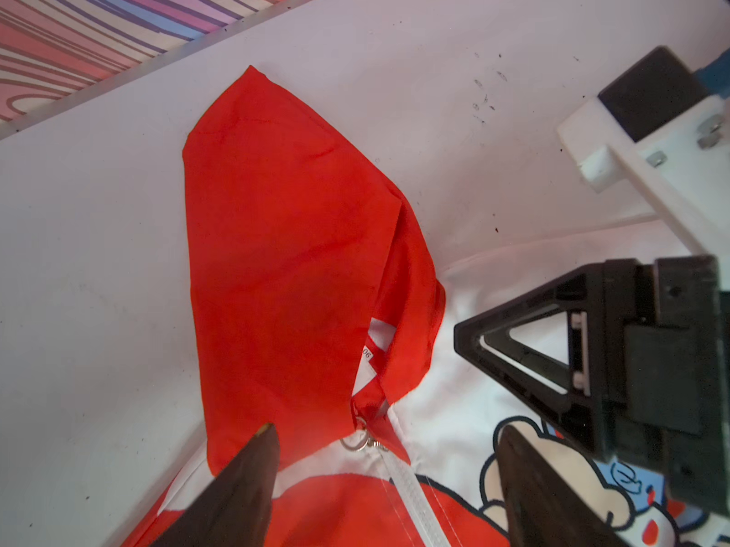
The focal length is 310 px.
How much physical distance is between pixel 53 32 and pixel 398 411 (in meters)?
0.409

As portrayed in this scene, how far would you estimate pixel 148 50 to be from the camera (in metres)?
0.312

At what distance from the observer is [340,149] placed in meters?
0.234

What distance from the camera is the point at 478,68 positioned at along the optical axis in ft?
0.899

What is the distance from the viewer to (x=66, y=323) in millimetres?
244

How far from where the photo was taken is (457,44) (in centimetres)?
28.1

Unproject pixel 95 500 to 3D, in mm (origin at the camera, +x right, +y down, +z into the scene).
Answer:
(-178, 142, 216)

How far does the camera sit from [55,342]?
24.2 centimetres

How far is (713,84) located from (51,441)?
1.334 ft

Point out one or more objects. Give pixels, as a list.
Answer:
- zipper ring [362, 443]

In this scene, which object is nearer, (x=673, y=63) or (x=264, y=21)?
(x=673, y=63)

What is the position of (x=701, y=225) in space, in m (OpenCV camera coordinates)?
(0.117, -0.015, 0.099)

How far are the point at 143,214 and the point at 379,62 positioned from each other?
24.0 centimetres

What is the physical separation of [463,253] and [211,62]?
0.285m

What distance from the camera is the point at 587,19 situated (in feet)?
0.917

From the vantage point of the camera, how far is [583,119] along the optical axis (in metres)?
0.131

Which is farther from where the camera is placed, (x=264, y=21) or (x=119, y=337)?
(x=264, y=21)
